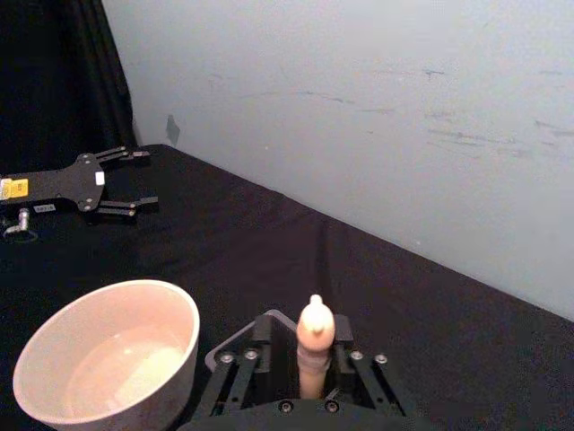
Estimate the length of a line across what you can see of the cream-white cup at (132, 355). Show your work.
Real span ≈ 12.7 cm
Endpoints: (21, 355), (195, 355)
Span in the image = 195 − 21 = 174 px
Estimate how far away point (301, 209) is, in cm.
55.9
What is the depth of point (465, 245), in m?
0.41
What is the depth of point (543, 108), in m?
0.30
